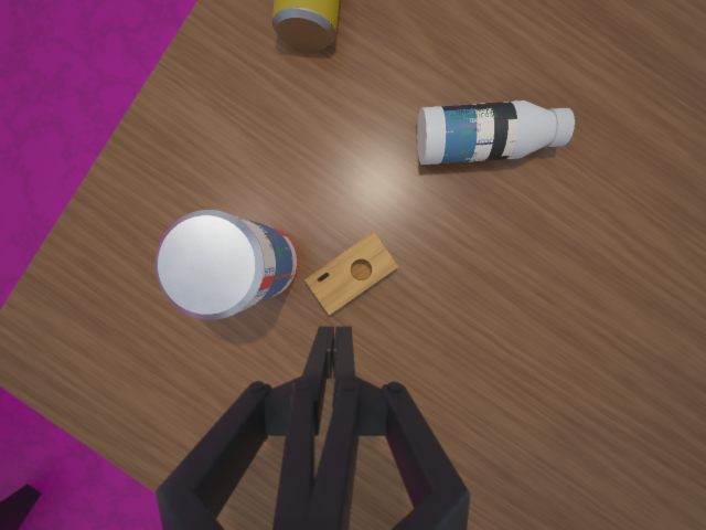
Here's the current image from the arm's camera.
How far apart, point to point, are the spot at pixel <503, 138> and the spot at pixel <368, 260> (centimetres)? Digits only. 14.5
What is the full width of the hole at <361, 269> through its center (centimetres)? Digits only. 1.9
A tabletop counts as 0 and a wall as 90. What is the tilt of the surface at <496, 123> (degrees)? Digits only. 1
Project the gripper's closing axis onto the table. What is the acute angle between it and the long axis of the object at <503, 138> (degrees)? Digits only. 3
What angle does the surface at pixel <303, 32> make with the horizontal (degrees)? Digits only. 90
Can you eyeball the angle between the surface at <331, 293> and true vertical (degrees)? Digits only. 90
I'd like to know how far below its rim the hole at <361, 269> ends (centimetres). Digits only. 1.7
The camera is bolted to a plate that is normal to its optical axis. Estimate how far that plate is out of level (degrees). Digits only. 2
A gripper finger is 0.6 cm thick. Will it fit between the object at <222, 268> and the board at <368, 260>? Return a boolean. true
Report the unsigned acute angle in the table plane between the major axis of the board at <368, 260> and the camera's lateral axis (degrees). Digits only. 35
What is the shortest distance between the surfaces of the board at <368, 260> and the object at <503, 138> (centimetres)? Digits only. 7.0
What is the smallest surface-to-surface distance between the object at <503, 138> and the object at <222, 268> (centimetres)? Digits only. 13.3
